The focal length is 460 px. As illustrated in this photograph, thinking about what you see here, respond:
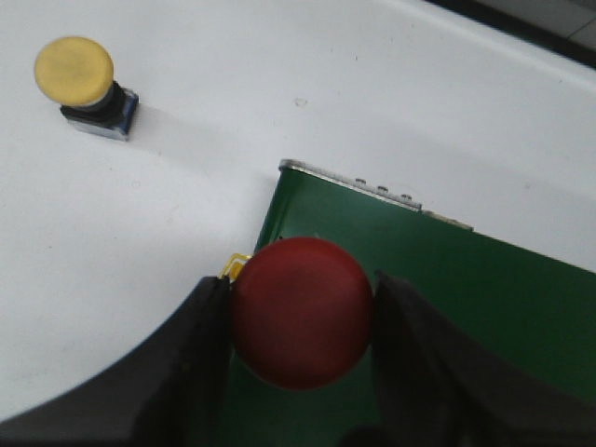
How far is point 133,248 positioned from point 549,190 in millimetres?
300

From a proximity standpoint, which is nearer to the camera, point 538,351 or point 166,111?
point 538,351

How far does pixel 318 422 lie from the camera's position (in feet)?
0.748

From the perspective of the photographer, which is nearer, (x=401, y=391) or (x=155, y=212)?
(x=401, y=391)

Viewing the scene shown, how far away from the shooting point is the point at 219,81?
32.0 centimetres

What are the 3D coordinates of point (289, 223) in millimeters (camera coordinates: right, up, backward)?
(-5, -11, -241)

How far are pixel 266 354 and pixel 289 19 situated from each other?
0.285 meters

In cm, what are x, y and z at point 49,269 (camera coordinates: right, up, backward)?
(-15.4, -4.1, -28.5)

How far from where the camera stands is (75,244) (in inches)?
11.38

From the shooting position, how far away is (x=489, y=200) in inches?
13.20

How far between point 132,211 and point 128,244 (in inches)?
0.83

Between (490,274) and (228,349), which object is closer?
(228,349)

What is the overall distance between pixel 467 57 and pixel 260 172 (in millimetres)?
187

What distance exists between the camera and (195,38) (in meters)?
0.324

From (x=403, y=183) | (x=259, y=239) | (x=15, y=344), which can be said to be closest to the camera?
(x=259, y=239)

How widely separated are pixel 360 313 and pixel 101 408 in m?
0.068

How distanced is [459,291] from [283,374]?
16.5cm

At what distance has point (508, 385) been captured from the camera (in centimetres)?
7.2

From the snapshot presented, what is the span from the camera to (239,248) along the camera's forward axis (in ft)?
0.995

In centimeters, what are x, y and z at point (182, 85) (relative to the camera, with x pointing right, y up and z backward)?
(-8.0, 8.1, -31.5)

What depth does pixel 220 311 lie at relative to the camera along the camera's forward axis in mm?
107

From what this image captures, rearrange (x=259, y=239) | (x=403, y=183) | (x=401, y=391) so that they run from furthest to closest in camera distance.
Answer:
(x=403, y=183) → (x=259, y=239) → (x=401, y=391)

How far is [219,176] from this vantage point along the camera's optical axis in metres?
0.308
